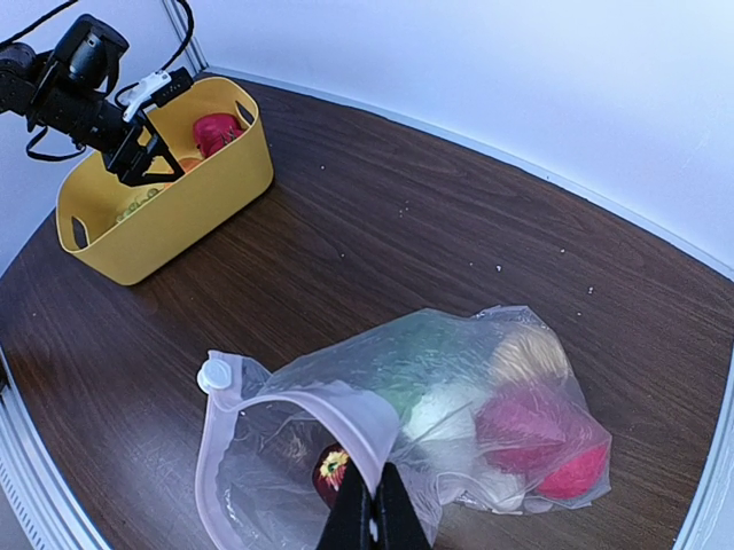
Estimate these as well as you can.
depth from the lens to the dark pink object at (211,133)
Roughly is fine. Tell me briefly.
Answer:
About 52 cm from the camera.
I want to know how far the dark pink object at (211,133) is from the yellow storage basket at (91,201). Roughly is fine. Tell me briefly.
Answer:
Approximately 22 cm.
